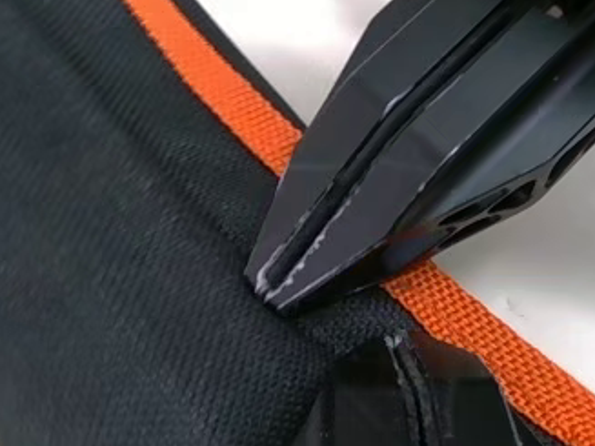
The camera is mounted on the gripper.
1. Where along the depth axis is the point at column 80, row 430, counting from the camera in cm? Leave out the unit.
9.1
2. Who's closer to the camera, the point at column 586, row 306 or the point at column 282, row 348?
point at column 282, row 348
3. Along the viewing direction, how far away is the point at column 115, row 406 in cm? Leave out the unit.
9.1
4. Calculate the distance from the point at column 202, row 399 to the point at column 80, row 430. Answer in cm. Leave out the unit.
1.6
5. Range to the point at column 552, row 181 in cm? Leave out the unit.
9.9
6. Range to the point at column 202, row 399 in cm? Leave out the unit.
8.9
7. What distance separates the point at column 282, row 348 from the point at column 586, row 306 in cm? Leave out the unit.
6.1
